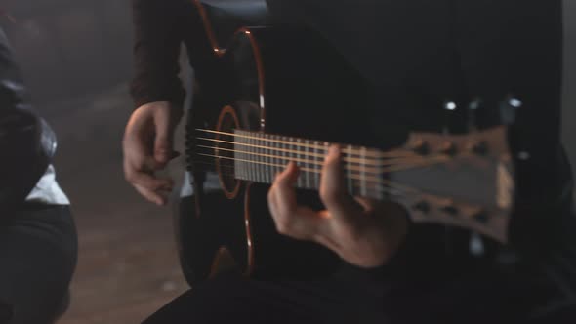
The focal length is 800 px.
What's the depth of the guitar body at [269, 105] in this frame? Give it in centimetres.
103.4 cm.
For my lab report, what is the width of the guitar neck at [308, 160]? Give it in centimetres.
Something like 5.6 cm.
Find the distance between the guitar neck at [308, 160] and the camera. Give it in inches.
36.8 in or so.
